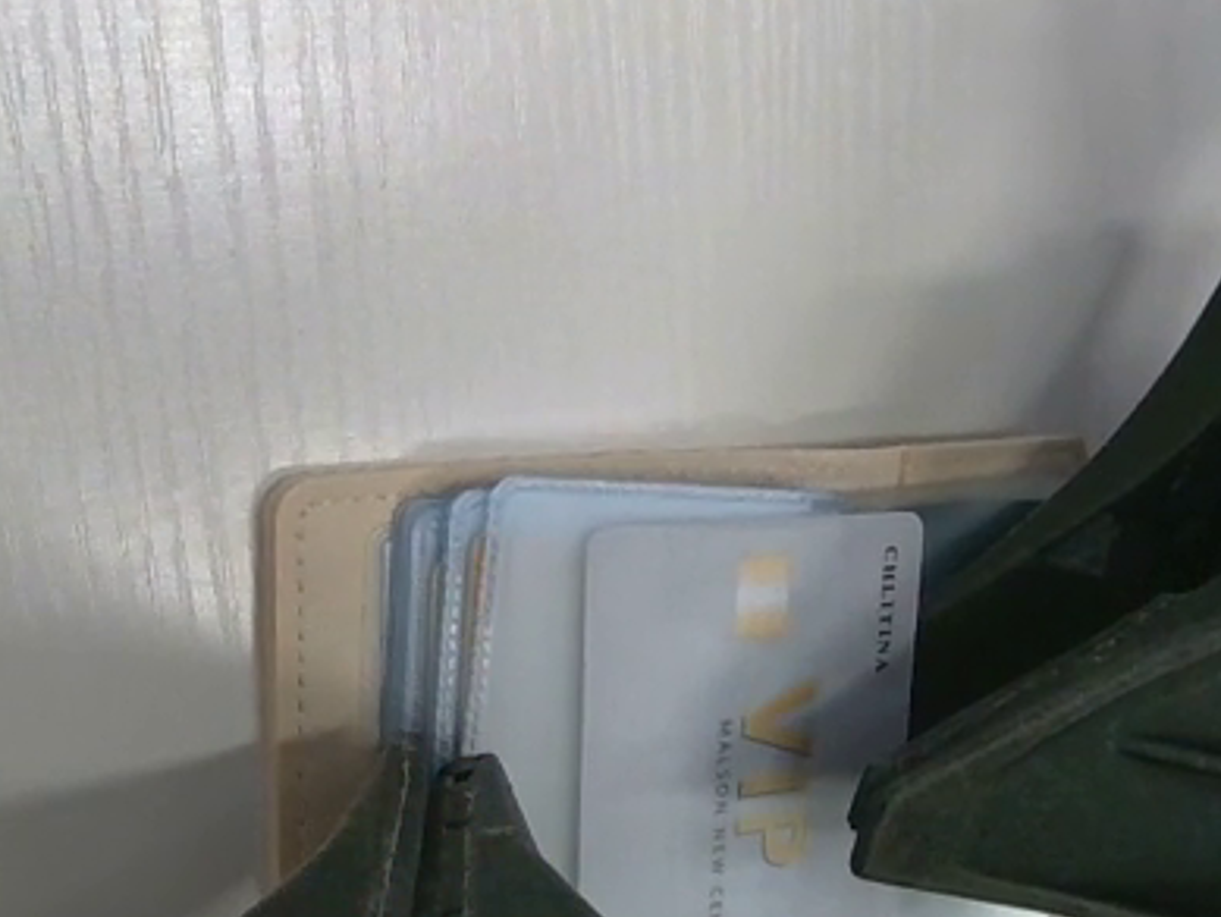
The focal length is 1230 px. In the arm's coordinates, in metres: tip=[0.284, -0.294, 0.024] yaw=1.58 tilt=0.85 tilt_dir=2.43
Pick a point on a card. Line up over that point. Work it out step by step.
Card: at (745, 645)
Spot straight below the gripper: (407, 756)
Gap right in the image ≈ 0.044 m
Gap up in the image ≈ 0.011 m
Image right, in the arm's axes = (cos(yaw), sin(yaw)) = (cos(1.58), sin(1.58)) = (-0.009, 1.000)
Image up, in the arm's axes = (-sin(yaw), cos(yaw)) = (-1.000, -0.009)
Move = gap right × image right + gap up × image up = 0.044 × (-0.009, 1.000) + 0.011 × (-1.000, -0.009) = (-0.011, 0.044) m
New position = tip + move = (0.284, -0.294) + (-0.011, 0.044) = (0.273, -0.250) m
Distance to move = √((-0.011)² + 0.044²) = 0.045 m
Lined up already (within 0.02 m)? 0.045 ≥ 0.02, so no
